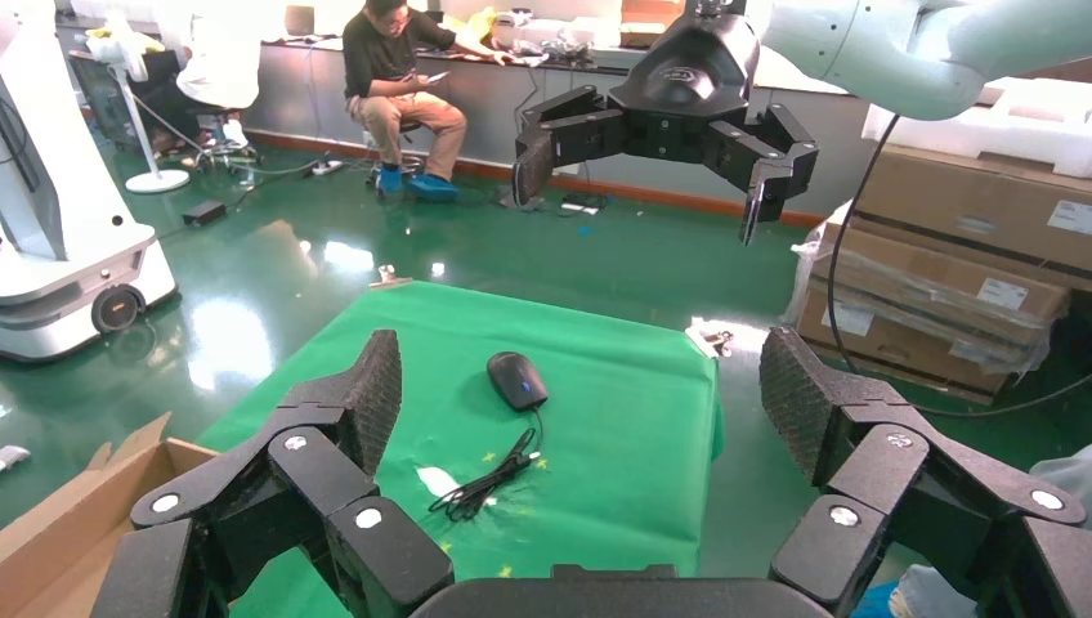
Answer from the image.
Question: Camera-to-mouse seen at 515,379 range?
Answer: 75.0 centimeters

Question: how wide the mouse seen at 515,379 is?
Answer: 5.8 centimeters

